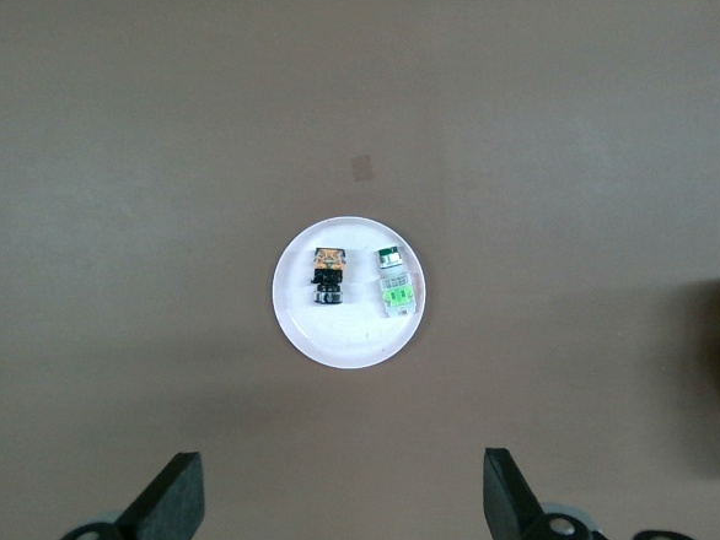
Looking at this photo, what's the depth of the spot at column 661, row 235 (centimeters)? About 56.7 cm
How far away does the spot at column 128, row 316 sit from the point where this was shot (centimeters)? About 60.5 cm
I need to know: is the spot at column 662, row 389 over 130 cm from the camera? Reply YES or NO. NO
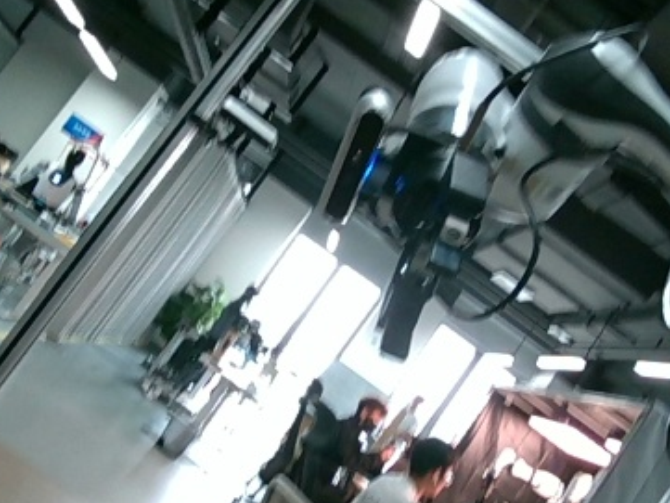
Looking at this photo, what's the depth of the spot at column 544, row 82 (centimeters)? About 58.8 cm
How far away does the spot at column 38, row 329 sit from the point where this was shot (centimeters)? About 127.1 cm
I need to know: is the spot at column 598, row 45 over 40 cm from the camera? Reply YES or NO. YES
